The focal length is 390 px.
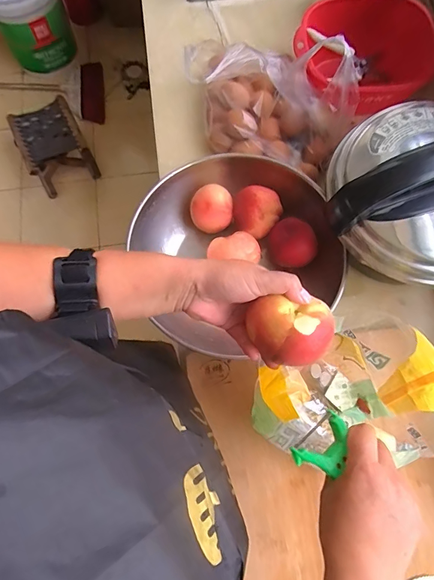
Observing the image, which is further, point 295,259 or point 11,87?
point 11,87

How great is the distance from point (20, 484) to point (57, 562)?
0.107 feet

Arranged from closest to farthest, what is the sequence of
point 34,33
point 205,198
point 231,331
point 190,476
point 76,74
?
point 190,476, point 231,331, point 205,198, point 34,33, point 76,74

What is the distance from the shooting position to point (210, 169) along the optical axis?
0.595m

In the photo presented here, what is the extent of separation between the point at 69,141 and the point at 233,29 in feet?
2.779

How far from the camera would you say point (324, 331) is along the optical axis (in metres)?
0.349

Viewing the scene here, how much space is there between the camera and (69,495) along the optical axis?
16.4cm

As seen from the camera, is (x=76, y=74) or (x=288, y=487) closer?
(x=288, y=487)

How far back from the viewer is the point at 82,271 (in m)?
0.335

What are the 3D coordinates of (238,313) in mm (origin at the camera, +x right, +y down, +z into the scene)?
(23, 24, 401)

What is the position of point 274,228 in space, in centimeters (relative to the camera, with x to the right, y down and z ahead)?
(8.7, -9.4, 59.1)

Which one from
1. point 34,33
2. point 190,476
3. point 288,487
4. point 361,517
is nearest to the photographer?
point 190,476

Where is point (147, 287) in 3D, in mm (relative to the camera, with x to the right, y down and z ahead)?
(-62, -2, 347)

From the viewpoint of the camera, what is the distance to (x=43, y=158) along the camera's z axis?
1.426m

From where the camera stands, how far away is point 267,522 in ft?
1.669

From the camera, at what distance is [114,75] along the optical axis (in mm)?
1726

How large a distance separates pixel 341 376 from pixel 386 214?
0.744 feet

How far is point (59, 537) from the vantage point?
154mm

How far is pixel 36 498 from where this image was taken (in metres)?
0.156

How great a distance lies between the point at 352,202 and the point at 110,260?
28.5 cm

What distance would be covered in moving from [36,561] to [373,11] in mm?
834

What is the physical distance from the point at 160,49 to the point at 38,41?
1.065 metres

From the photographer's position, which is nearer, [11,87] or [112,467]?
[112,467]
